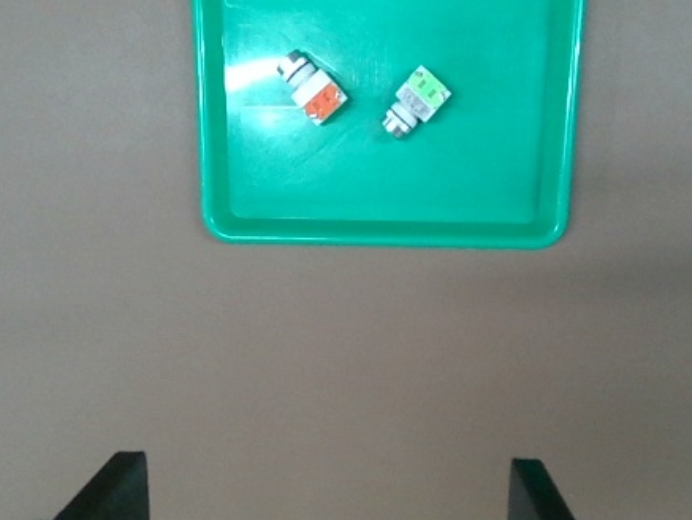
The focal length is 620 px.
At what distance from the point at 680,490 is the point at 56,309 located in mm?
675

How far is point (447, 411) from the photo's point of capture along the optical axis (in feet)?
2.059

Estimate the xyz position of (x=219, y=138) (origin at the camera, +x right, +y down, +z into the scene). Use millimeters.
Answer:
(-118, -113, 577)

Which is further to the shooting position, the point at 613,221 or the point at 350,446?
the point at 350,446

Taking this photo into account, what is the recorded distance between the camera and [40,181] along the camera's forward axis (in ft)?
1.994

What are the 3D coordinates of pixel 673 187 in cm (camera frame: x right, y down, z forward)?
(30.6, -6.7, 55.9)

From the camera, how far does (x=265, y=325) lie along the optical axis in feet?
2.042

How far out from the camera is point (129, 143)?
592mm

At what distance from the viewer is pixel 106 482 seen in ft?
0.439

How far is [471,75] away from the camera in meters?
0.553

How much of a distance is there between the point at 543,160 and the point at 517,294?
0.427 feet

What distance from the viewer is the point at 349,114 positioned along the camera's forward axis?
57.0cm

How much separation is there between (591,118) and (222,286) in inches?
15.19

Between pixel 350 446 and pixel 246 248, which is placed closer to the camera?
pixel 246 248

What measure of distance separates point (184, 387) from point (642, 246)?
0.479 meters

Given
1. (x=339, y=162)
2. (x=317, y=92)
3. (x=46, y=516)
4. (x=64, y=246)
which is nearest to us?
(x=317, y=92)

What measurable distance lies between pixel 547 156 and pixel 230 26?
312mm

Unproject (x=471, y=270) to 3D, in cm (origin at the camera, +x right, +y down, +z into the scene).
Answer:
(12.2, 1.0, 59.2)

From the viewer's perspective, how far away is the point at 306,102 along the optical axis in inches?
21.35

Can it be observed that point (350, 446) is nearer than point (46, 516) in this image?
Yes

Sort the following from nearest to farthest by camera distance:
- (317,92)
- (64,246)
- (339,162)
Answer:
(317,92) → (339,162) → (64,246)

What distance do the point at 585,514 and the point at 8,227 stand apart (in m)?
0.665

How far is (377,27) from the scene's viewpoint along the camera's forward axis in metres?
0.550
